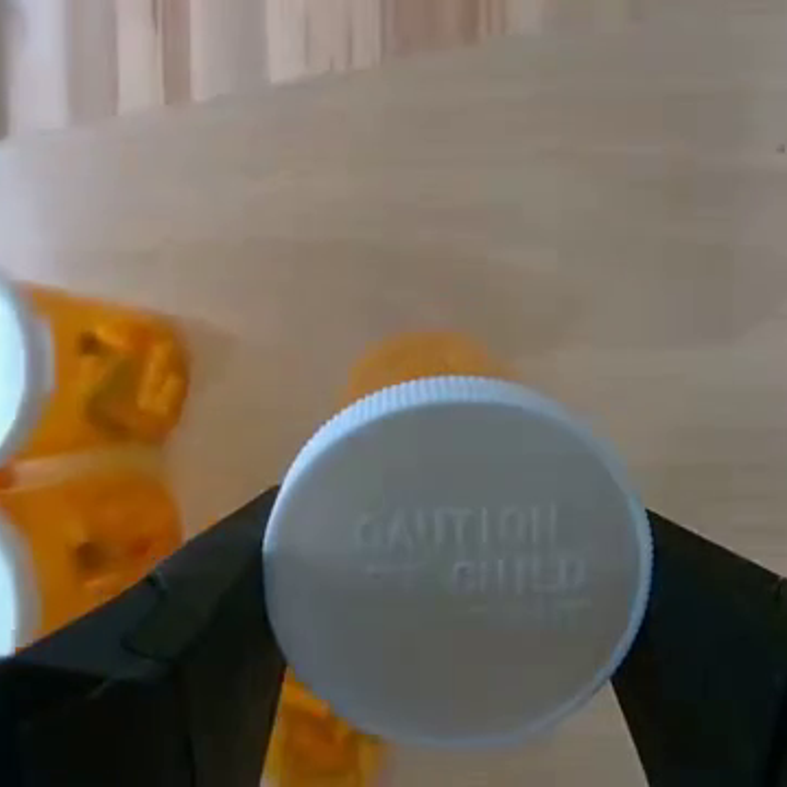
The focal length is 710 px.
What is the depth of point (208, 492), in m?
0.189
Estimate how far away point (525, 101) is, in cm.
16.5
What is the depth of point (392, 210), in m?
0.174
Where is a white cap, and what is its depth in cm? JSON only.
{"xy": [457, 532], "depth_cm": 7.9}
